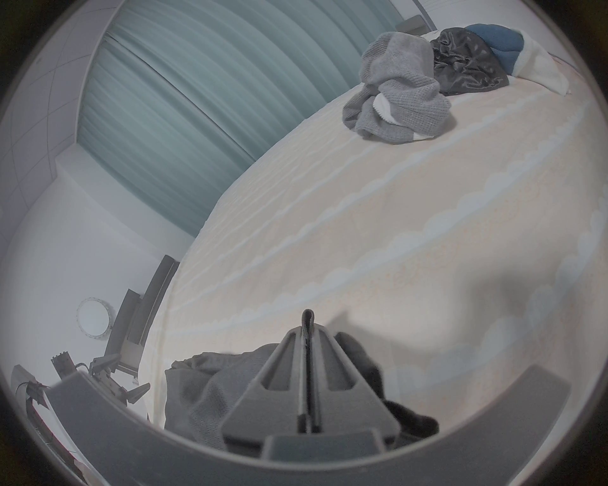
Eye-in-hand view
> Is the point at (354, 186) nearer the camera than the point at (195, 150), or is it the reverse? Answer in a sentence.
In the depth comparison of the point at (354, 186) and the point at (195, 150), the closer one is the point at (354, 186).
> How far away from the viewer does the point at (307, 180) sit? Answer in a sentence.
In this image, the depth of the point at (307, 180) is roughly 260 mm.
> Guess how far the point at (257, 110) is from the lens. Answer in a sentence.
The point at (257, 110) is at a depth of 1029 mm.
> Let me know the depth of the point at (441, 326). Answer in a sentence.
From the viewpoint of this photo, the point at (441, 326) is 63 mm away.
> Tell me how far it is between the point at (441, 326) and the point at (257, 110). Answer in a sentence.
The estimated distance from the point at (257, 110) to the point at (441, 326) is 1502 mm.
